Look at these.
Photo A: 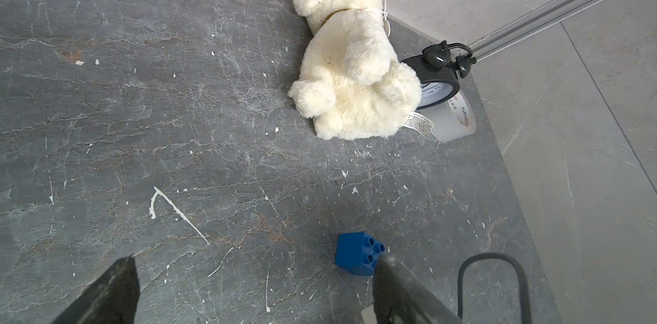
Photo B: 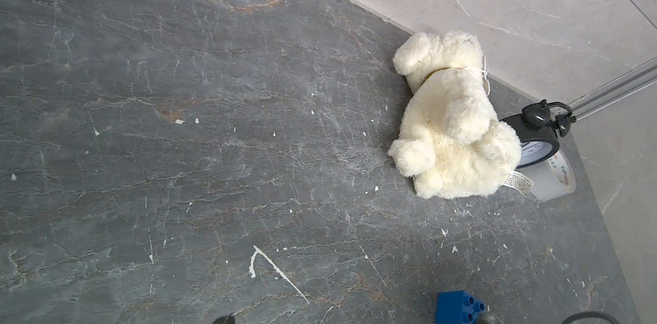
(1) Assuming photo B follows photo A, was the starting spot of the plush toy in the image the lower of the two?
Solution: no
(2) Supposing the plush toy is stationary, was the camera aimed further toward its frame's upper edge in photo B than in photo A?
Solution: yes
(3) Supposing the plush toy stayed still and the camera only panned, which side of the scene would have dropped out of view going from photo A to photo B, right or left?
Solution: right
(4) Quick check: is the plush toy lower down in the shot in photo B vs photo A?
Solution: yes
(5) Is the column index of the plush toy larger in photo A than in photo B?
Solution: no
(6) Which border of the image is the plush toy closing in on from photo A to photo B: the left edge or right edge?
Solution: right edge
